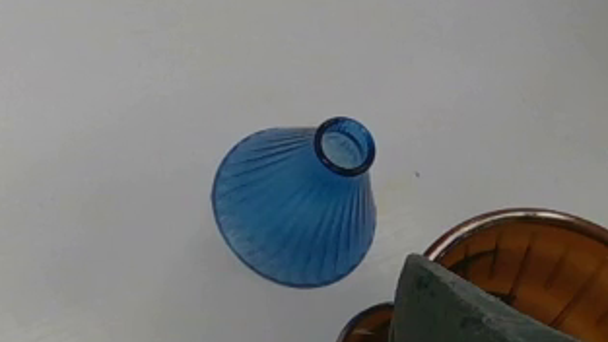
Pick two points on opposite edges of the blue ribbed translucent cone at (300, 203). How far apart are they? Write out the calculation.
Physical span ≈ 8.4 cm
Opposite edges: (214, 206), (373, 201)
Span in pixels = √((373 − 214)² + (206 − 201)²) = 159 px
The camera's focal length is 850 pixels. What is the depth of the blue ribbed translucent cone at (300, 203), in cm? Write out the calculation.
Distance from the camera = focal length × physical span / span in pixels = 850 × 8.4 / 159 = 44.9 cm
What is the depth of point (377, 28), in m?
0.535
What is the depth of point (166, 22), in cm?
50.6
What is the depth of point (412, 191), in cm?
49.3
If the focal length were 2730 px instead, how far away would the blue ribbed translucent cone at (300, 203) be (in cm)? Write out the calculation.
Distance from the camera = focal length × physical span / span in pixels = 2730 × 8.4 / 159 = 144.2 cm
